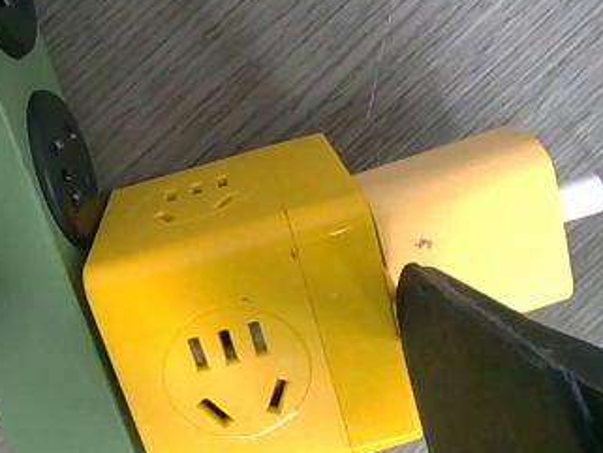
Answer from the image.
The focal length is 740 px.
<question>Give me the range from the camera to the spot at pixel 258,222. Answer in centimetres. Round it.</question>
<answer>About 15 cm from the camera.</answer>
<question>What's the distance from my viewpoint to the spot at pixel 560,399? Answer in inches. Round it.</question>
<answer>4 in from the camera.</answer>
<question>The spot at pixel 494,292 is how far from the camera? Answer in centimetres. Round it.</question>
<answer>18 cm or so.</answer>
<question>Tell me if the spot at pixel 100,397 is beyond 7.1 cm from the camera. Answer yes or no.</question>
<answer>Yes.</answer>
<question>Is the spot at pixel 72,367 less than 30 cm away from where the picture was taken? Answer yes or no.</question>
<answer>Yes.</answer>
